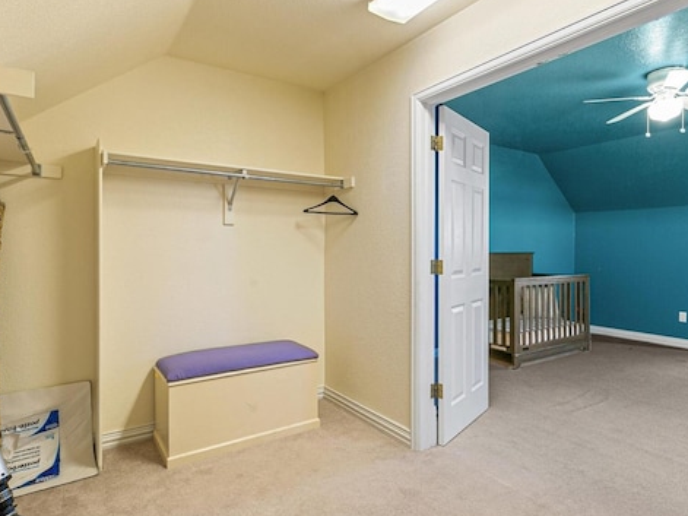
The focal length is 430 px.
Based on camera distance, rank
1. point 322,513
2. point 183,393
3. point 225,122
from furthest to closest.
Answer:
point 225,122, point 183,393, point 322,513

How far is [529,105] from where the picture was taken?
3.89 m

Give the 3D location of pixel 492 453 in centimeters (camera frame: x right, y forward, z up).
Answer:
(86, 249, -113)

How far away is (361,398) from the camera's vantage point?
3.02 m

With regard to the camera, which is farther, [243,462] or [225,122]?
[225,122]

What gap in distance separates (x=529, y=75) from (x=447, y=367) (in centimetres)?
226

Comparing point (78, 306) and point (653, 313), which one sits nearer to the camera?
point (78, 306)

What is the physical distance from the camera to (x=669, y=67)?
295cm

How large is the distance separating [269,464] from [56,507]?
38.4 inches

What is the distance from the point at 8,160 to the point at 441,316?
256 centimetres

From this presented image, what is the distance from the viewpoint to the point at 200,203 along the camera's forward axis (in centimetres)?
293

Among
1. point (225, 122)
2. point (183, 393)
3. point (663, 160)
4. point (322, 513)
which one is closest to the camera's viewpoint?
point (322, 513)

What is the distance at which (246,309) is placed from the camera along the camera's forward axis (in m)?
3.11

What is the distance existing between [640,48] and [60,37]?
324cm

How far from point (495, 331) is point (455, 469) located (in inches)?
96.5

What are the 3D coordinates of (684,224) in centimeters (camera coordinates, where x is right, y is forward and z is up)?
(415, 510, 41)

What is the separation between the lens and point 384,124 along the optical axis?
109 inches

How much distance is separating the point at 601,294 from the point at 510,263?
65.9 inches

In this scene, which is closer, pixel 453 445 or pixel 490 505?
pixel 490 505

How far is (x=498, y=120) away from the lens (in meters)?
4.39

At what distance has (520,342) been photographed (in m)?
4.33

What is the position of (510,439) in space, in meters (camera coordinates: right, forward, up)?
(1.04, 2.68, -1.12)

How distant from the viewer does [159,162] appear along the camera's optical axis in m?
2.57
